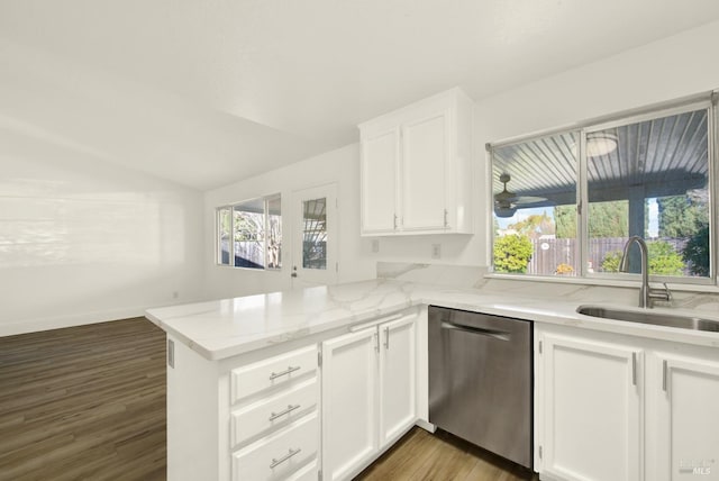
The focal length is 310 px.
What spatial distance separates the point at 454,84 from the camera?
2131 mm

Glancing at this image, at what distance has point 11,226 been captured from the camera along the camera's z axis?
14.0 feet

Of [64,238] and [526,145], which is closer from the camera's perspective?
[526,145]

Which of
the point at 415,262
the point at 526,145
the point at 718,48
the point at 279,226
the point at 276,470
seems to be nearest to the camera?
the point at 276,470

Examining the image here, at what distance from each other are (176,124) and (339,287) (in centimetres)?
257

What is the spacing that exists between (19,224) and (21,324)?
1411 mm

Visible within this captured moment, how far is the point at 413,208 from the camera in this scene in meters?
2.35

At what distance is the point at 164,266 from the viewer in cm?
560

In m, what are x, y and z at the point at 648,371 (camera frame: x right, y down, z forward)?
(1.20, 0.54, 1.27)

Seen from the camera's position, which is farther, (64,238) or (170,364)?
(64,238)

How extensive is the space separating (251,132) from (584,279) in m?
3.21

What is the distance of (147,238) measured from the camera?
213 inches

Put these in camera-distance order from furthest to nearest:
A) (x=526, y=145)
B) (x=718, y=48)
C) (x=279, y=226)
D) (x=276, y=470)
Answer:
(x=279, y=226)
(x=526, y=145)
(x=718, y=48)
(x=276, y=470)

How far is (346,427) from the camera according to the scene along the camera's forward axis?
1.50m

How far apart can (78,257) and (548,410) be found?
6231mm

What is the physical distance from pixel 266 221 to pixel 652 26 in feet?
14.3

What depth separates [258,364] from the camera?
114 centimetres

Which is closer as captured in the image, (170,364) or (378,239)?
(170,364)

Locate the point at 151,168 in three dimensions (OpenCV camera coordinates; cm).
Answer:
(-349, -121, 512)

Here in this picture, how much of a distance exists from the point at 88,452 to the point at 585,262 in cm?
329

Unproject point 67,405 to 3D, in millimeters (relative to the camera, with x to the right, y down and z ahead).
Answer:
(-2279, 1287, 2389)

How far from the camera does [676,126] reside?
1709 millimetres

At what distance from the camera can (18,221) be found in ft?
14.1
